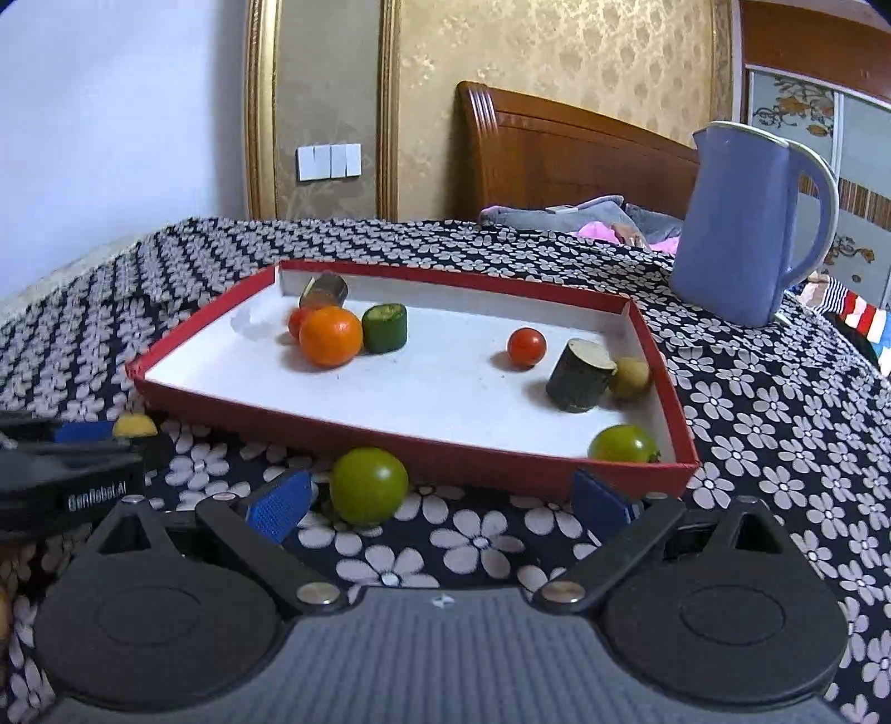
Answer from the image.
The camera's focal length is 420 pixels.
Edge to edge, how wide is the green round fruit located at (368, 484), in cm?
3.4 cm.
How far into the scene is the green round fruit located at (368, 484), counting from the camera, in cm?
16.1 cm.
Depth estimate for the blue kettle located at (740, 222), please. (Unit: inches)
14.1 in.
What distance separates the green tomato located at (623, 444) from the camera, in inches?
7.1 in.
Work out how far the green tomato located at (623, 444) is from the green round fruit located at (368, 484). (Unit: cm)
11.7 cm.
